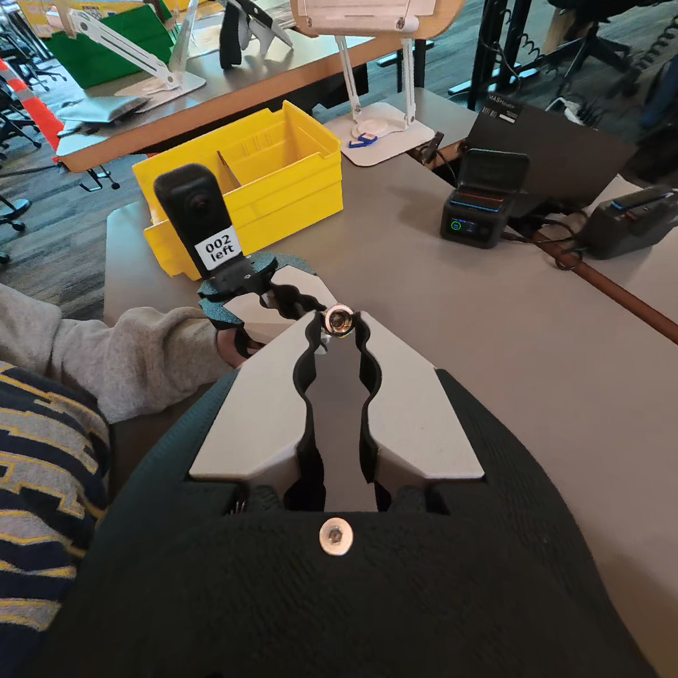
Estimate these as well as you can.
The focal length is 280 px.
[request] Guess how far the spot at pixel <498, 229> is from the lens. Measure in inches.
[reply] 13.6 inches
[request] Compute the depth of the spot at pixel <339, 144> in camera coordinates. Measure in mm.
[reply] 380 millimetres
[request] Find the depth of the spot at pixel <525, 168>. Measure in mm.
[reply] 329 millimetres
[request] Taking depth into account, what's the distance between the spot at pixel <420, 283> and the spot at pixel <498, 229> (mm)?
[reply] 111 millimetres
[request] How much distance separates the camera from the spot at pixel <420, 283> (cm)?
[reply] 36.6 centimetres
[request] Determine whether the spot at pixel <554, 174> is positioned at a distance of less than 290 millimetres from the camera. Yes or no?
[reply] no
